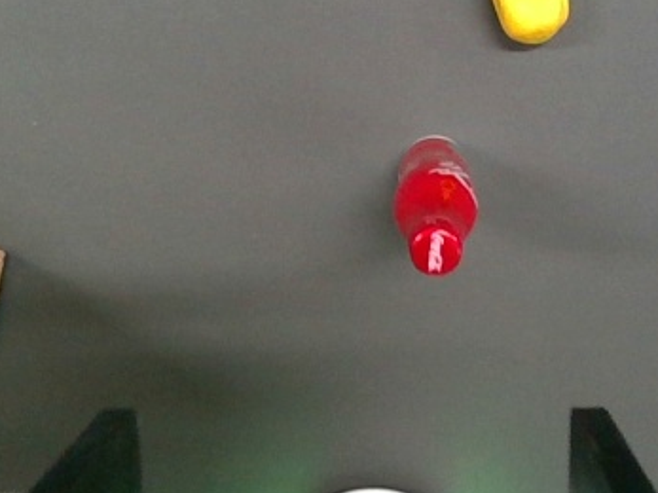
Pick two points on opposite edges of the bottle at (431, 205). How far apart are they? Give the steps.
Real size ≈ 4.8 cm
Endpoints: (395, 205), (476, 205)
Apparent size = 476 − 395 = 81 px
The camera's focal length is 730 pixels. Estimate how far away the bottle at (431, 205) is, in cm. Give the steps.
Distance = focal length × real size / apparent size = 730 × 4.8 / 81 = 43.3 cm
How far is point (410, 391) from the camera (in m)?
0.603
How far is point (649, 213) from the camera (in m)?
0.563
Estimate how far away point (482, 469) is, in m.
0.619
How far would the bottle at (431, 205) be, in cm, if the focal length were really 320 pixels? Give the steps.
Distance = focal length × real size / apparent size = 320 × 4.8 / 81 = 19.0 cm
